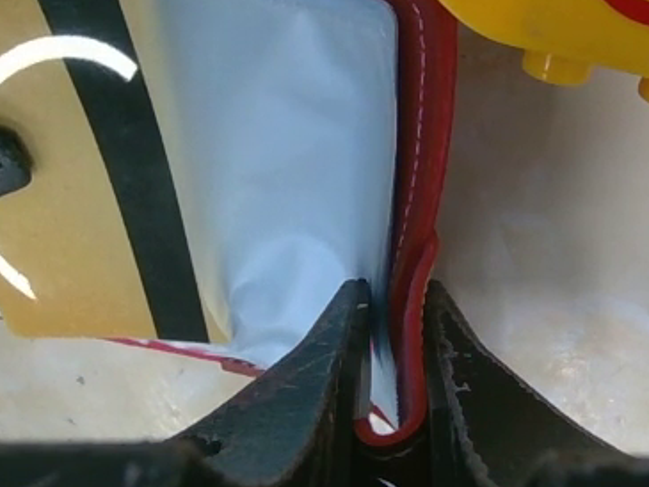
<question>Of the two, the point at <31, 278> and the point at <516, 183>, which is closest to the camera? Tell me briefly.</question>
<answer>The point at <516, 183>.</answer>
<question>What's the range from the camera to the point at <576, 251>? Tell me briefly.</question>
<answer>Roughly 14.2 cm.</answer>
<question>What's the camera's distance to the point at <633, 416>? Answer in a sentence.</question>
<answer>It's roughly 15.8 cm from the lens.</answer>
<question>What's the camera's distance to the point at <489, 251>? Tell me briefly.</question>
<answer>Depth: 14.9 cm.</answer>
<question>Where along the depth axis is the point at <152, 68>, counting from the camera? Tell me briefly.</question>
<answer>Approximately 13.9 cm.</answer>
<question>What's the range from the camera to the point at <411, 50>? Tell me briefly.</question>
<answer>Depth: 12.8 cm.</answer>
